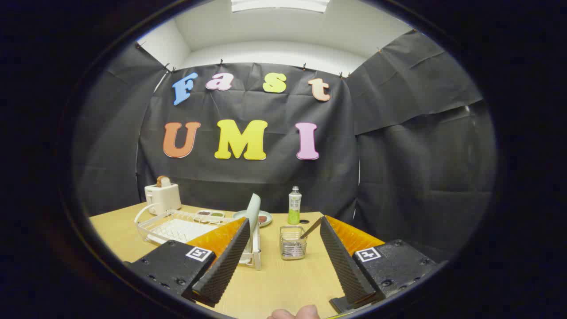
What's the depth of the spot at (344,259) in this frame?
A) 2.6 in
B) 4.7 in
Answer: A)
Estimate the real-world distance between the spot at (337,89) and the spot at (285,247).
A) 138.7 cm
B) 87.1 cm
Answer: A)
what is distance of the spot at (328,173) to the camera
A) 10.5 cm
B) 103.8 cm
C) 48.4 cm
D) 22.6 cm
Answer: B)
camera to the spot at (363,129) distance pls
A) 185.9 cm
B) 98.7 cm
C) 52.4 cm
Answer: B)
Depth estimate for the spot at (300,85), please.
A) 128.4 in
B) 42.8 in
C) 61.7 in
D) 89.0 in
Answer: B)
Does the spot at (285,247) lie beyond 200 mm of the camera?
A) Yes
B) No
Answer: A)
